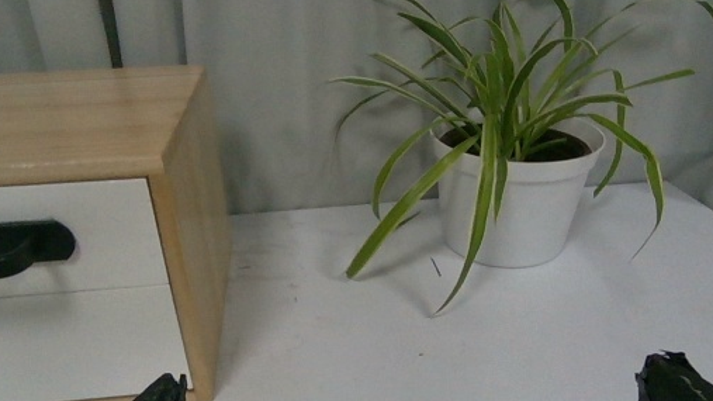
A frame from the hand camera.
is the gripper right of the drawer @ (28, 349)
(yes/no) Answer: Yes.
Find the depth of the drawer @ (28, 349). I need it in meters. Answer: 0.401 m.
